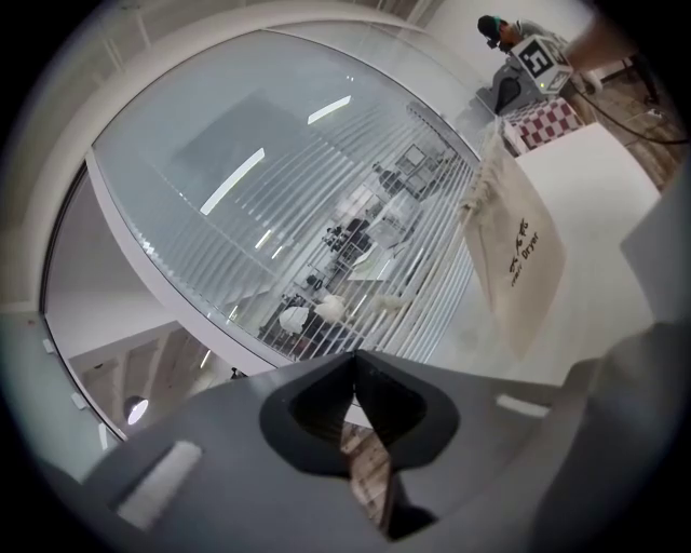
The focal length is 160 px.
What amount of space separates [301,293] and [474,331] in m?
0.421

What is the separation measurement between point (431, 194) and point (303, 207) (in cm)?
39.8

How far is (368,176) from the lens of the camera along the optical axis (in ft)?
1.349

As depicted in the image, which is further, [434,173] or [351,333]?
[434,173]

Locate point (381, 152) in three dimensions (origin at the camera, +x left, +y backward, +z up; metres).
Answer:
(-0.104, -0.425, 0.378)

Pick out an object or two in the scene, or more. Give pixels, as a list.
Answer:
- bag (519, 251)

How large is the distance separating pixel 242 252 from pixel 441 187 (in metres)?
0.623

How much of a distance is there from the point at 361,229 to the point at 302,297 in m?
0.217

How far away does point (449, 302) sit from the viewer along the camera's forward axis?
418 millimetres

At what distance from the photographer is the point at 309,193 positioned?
36.8 cm

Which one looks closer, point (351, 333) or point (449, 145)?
point (351, 333)

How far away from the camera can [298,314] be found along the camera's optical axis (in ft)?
1.143

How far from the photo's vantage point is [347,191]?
0.394 meters

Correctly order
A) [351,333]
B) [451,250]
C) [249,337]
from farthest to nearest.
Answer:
[451,250] > [351,333] > [249,337]

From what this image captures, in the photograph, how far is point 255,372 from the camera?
0.279 m

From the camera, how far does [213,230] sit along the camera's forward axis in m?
0.294

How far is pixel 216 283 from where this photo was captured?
11.46 inches

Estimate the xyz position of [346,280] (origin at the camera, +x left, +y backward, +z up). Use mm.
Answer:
(4, -381, -11)
